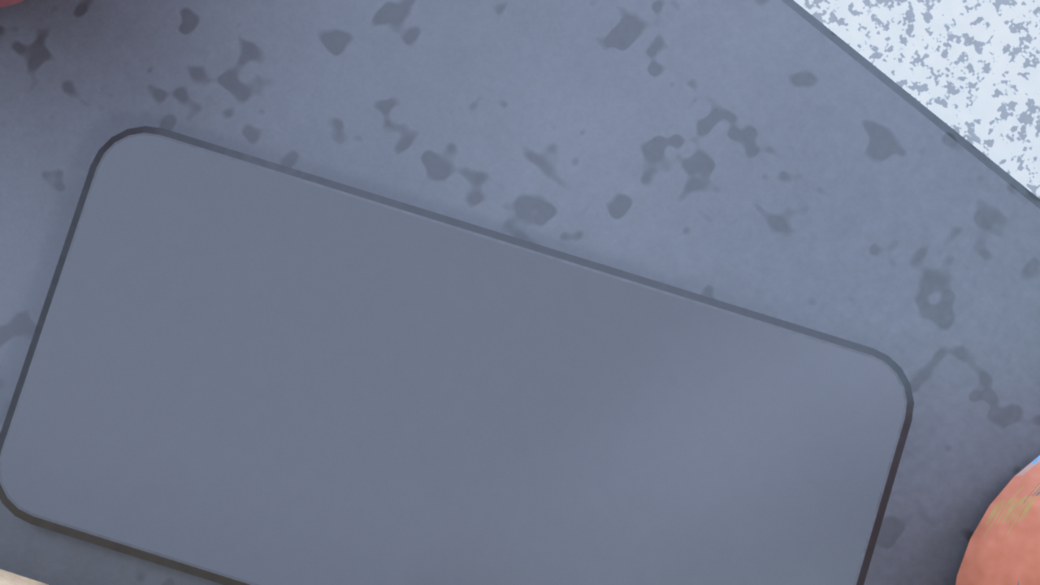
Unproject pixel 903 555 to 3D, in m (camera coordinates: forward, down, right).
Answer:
(0.437, 0.047, 0.069)

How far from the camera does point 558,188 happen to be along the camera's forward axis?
1.458 feet

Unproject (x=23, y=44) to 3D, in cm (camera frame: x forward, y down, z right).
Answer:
(44.7, -4.6, -9.1)

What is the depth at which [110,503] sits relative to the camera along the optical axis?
0.429 metres

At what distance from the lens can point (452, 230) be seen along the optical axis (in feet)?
1.428

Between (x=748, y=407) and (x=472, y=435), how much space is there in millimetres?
49

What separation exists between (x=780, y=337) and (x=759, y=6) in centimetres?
6.3

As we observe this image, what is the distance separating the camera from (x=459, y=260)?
435mm

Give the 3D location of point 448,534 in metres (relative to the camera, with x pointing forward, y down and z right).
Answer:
(0.429, 0.043, -0.013)

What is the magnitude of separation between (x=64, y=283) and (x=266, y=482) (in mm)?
51

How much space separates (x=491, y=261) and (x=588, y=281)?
0.058ft

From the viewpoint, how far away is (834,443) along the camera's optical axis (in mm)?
431

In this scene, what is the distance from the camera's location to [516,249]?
1.427 feet

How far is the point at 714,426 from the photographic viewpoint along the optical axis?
0.431 meters

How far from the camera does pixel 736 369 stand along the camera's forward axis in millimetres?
433

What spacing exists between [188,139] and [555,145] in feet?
0.219

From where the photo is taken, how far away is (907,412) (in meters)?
0.433
